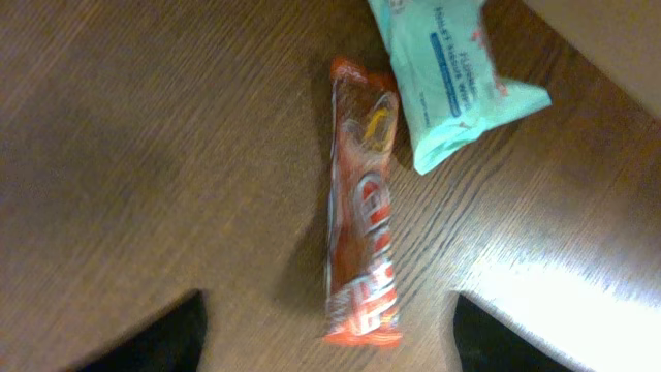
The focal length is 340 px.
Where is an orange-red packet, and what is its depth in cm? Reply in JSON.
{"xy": [362, 295], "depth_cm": 19.9}
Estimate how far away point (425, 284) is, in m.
0.240
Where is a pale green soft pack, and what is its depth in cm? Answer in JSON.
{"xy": [460, 101], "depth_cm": 20.0}
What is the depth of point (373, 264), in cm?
20.0
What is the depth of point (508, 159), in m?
0.249
